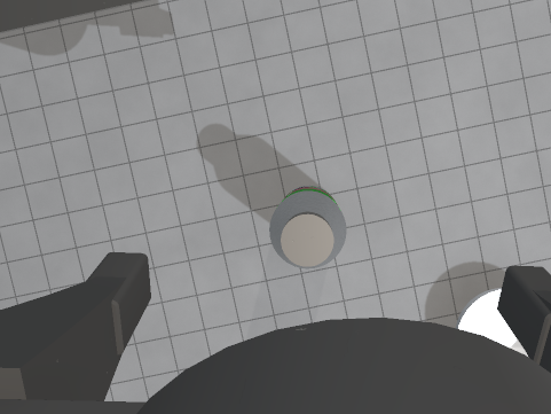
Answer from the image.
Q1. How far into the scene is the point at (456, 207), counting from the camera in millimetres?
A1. 377mm

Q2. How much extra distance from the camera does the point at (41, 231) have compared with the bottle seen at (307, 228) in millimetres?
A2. 147mm

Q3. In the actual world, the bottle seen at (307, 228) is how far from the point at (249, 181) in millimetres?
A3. 139mm

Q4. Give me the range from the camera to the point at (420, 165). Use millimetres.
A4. 377mm

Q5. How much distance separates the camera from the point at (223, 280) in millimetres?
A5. 399mm

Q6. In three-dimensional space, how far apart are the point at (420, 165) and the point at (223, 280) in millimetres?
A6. 192mm

